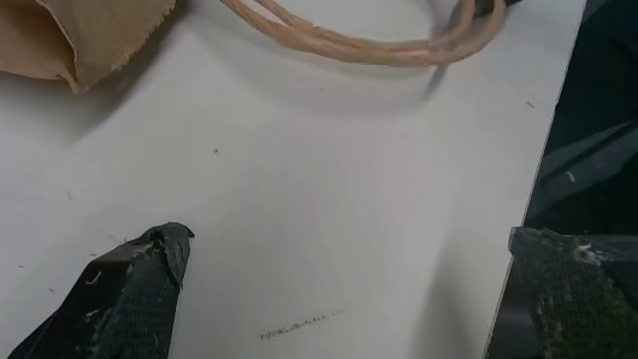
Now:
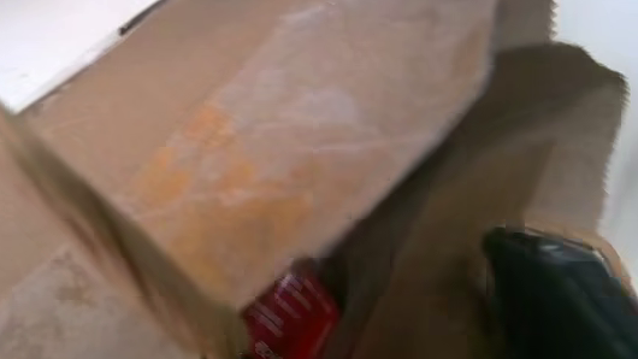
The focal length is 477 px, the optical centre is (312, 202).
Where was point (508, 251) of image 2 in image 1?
on the gripper
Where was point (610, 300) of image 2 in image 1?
on the gripper
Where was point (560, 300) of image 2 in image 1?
on the gripper
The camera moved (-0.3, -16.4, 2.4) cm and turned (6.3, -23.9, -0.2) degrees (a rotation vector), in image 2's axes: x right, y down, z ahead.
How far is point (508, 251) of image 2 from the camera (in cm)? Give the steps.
In image 1: it moves with the camera, so can't triangulate
Depth by eye ≈ 8.2 cm
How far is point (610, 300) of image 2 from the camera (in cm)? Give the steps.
In image 1: it moves with the camera, so can't triangulate
Depth by eye ≈ 6.5 cm
